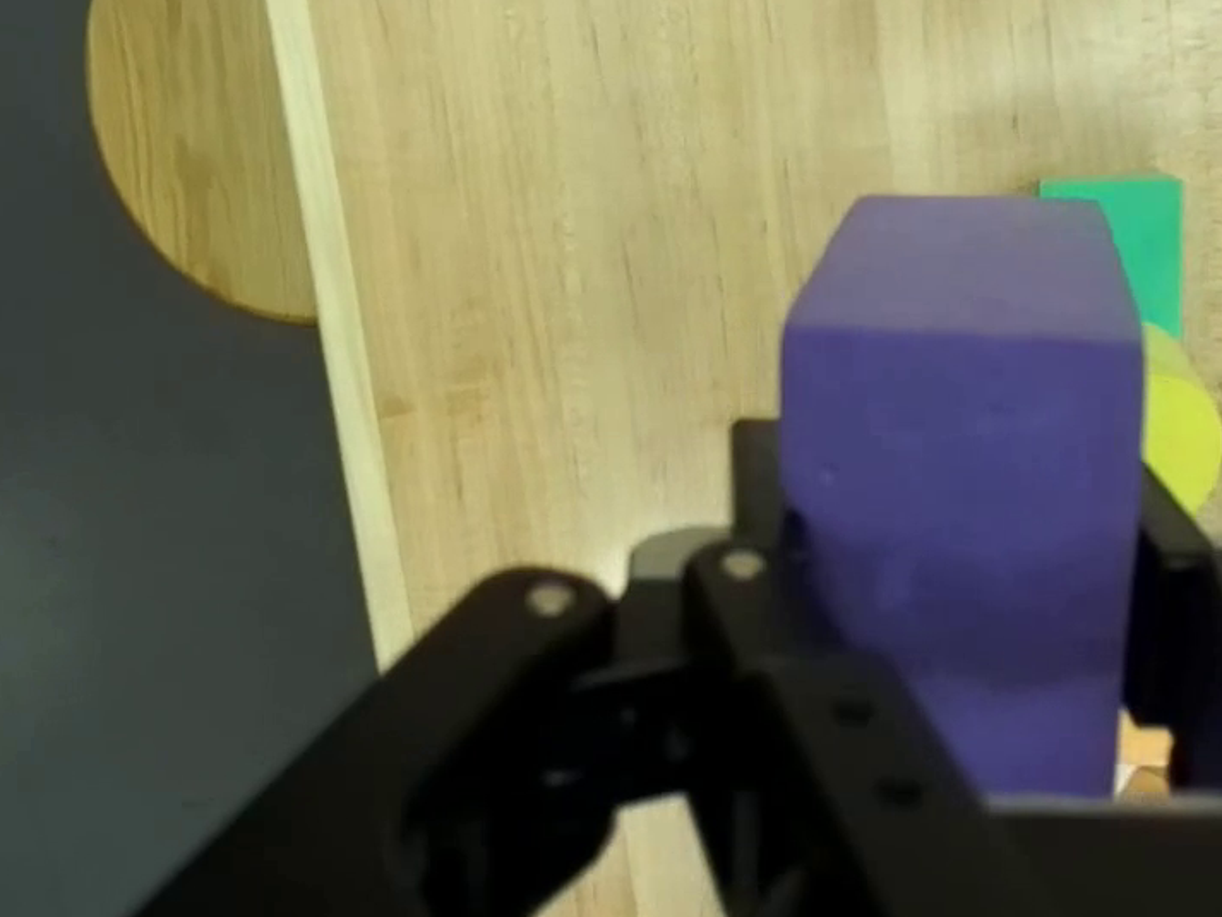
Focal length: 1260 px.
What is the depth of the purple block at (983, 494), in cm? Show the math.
Actual size ≈ 3.7 cm
Edge pixels: (785, 491), (1138, 498)
Size in the image = √((1138 − 785)² + (498 − 491)²) = 353 px
Depth = focal length × actual size ÷ size in the image = 1260 × 3.7 ÷ 353 = 13.2 cm
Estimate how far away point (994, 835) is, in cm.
8.1
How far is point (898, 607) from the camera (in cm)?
13.9
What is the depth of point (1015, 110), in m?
0.41
